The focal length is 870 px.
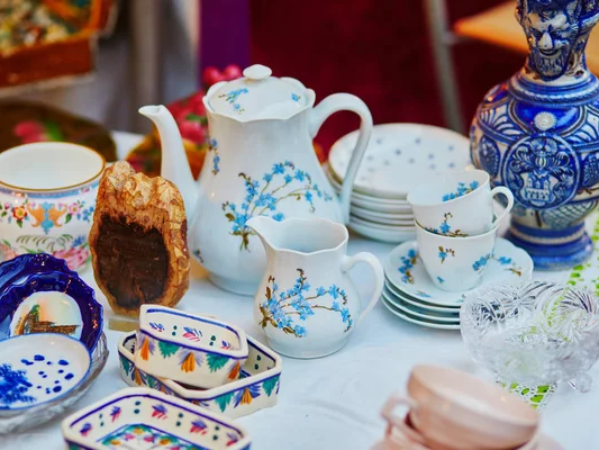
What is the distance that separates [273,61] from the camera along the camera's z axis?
7.73ft

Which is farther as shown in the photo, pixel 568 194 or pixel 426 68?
pixel 426 68

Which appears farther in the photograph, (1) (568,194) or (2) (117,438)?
(1) (568,194)

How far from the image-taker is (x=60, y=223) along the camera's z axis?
1.02 m

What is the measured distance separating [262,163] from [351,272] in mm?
202

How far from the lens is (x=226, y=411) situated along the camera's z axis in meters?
0.83

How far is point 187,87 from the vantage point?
237cm

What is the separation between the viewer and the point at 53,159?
112 cm

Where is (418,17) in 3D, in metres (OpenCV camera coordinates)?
(0.32, -0.56, 2.34)

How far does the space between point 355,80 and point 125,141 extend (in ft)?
3.72

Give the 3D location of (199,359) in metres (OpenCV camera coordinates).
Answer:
(-0.09, 0.13, 0.82)

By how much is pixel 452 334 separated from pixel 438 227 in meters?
0.12

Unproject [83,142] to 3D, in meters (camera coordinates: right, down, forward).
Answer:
(-0.33, -0.12, 1.31)

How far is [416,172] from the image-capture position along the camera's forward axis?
1.22 m

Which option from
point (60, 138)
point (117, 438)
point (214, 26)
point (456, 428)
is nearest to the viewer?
point (456, 428)

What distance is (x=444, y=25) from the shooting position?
7.38 ft

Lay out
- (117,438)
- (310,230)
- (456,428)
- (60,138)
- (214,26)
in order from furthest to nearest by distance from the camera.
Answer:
(214,26), (60,138), (310,230), (117,438), (456,428)

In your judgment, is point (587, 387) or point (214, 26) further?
point (214, 26)

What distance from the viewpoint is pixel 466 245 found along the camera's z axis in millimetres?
954

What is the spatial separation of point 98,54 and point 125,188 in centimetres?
147

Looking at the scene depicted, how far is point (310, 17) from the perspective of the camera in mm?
2295

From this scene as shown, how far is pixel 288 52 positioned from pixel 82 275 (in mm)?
1386

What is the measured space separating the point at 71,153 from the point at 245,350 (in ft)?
1.43
